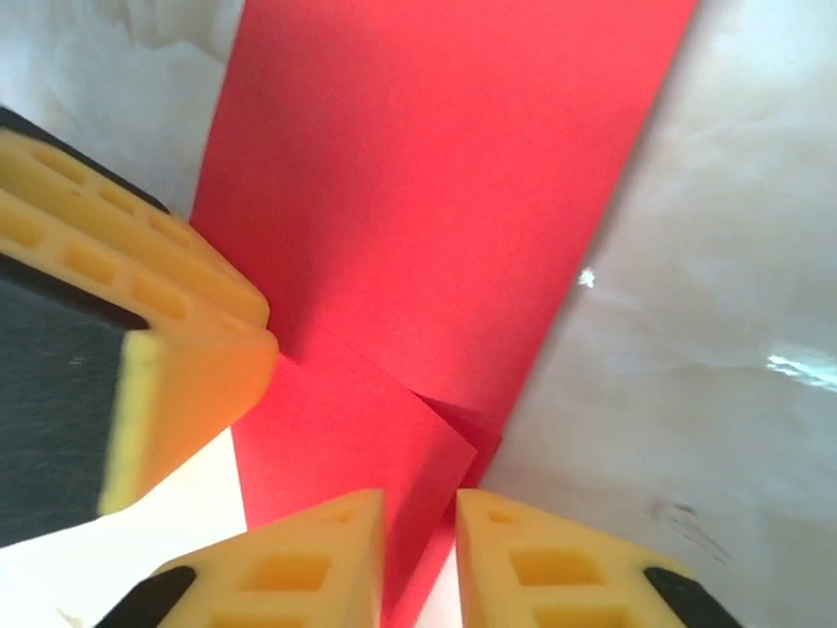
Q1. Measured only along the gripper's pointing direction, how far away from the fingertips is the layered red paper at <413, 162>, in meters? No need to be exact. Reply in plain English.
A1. The layered red paper at <413, 162> lies ahead of the gripper tips, along the gripper axis, by 0.04 meters.

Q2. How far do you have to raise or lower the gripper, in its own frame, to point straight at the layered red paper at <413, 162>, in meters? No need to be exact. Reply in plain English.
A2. The up/down move of the end effector in its own frame that lines it up with the layered red paper at <413, 162> is 0.06 meters up.

